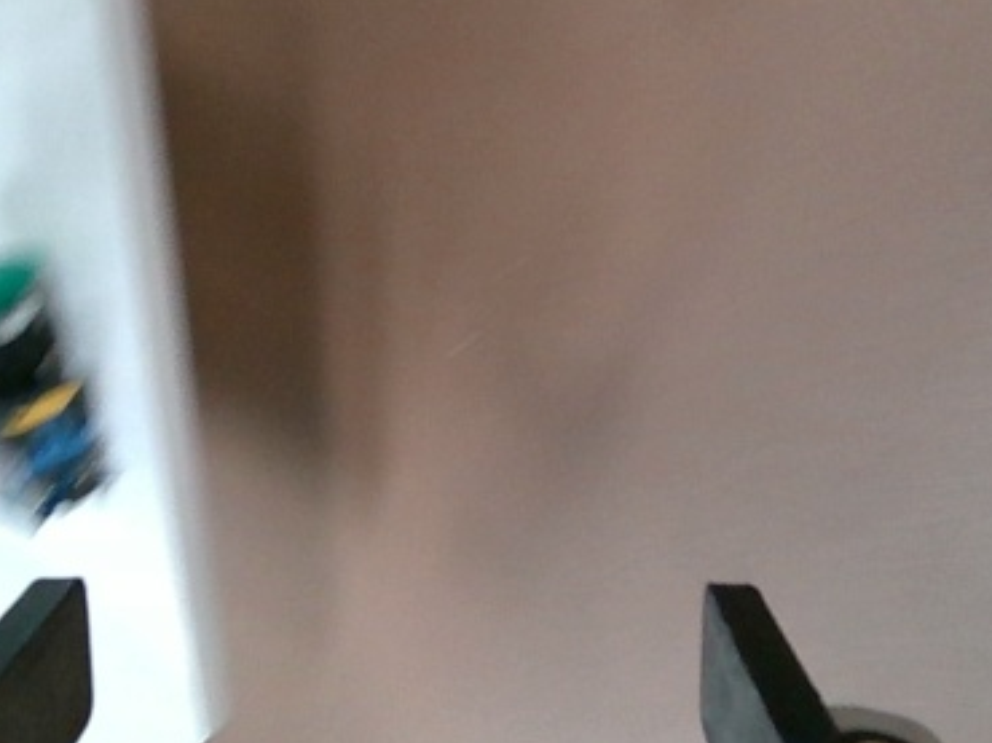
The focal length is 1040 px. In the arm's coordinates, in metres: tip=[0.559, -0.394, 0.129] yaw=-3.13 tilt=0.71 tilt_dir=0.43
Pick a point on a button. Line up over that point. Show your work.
Button: at (12, 368)
Going straight down, the gripper lands at: (745, 343)
Offset right in the picture ≈ -0.218 m
Offset up in the picture ≈ -0.038 m
Picture right, in the arm's axes = (cos(yaw), sin(yaw)) = (cos(-3.13), sin(-3.13)) = (-1.000, -0.012)
Picture up, in the arm's axes = (-sin(yaw), cos(yaw)) = (0.012, -1.000)
Move = offset right * picture right + offset up * picture up = -0.218 * (-1.000, -0.012) + (-0.038) * (0.012, -1.000) = (0.218, 0.041) m
New position = tip + move = (0.559, -0.394) + (0.218, 0.041) = (0.777, -0.353) m
Distance to move = sqrt(0.218^2 + 0.041^2) = 0.222 m
Lined up to begin with (within 0.02 m)? 0.222 >= 0.02, so no
